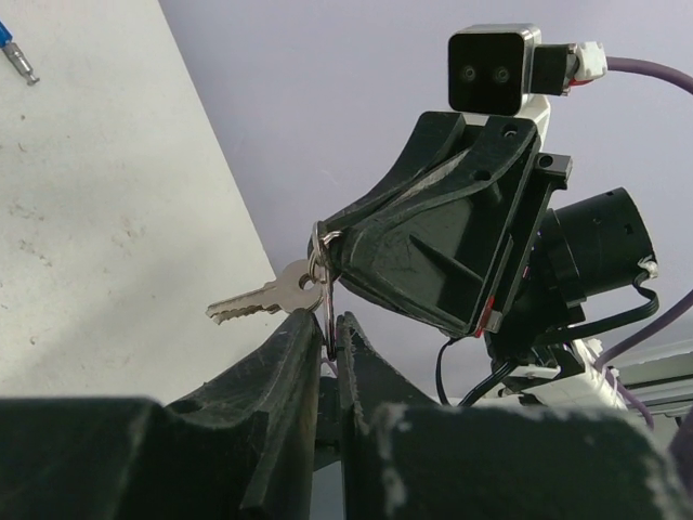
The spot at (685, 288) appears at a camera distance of 75.0 cm.
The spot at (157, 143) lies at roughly 54.3 cm from the camera.
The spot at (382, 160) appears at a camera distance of 71.1 cm.
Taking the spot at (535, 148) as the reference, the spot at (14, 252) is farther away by 12.4 cm.
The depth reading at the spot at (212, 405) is 7.2 cm.
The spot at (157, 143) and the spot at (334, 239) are 45.6 cm apart.
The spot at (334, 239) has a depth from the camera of 16.2 cm.
